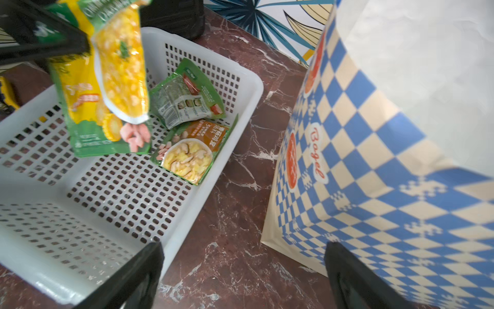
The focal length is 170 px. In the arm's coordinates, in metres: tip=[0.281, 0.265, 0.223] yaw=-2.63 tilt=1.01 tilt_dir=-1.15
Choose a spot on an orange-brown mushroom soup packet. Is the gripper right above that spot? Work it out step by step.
Orange-brown mushroom soup packet: at (192, 152)
Where the gripper would land: (224, 258)
Offset right in the picture ≈ -0.070 m
Offset up in the picture ≈ 0.155 m
Picture right, in the arm's axes = (cos(yaw), sin(yaw)) = (cos(-2.63), sin(-2.63)) = (-0.872, -0.490)
Picture up, in the arm's axes = (-sin(yaw), cos(yaw)) = (0.490, -0.872)
Move = offset right × picture right + offset up × picture up = -0.070 × (-0.872, -0.490) + 0.155 × (0.490, -0.872) = (0.137, -0.101) m
Goal = tip + move = (0.281, 0.265) + (0.137, -0.101) = (0.418, 0.164) m
Distance to move = √(0.137² + (-0.101)²) = 0.170 m
Lined up (within 0.02 m)? 0.170 ≥ 0.02, so no
